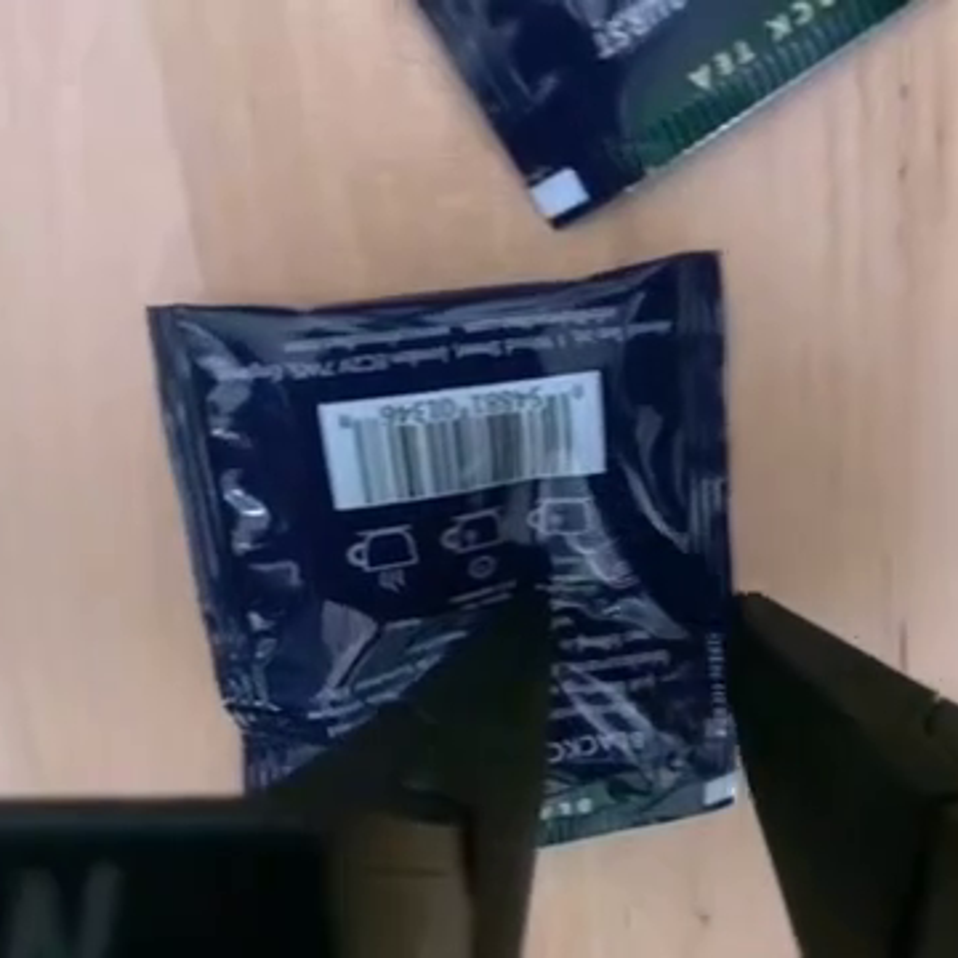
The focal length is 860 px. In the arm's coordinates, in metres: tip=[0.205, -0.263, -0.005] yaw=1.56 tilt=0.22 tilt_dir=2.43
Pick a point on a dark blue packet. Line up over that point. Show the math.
Dark blue packet: pixel (464, 544)
Spot straight below the gripper: (642, 636)
Gap right in the image ≈ -0.022 m
Gap up in the image ≈ 0.015 m
Image right, in the arm's axes = (cos(yaw), sin(yaw)) = (cos(1.56), sin(1.56)) = (0.011, 1.000)
Image up, in the arm's axes = (-sin(yaw), cos(yaw)) = (-1.000, 0.011)
Move = gap right × image right + gap up × image up = -0.022 × (0.011, 1.000) + 0.015 × (-1.000, 0.011) = (-0.015, -0.022) m
Goal = tip + move = (0.205, -0.263) + (-0.015, -0.022) = (0.190, -0.285) m
Distance to move = √((-0.015)² + (-0.022)²) = 0.027 m
Lined up before the move (within 0.02 m)? 0.027 ≥ 0.02, so no
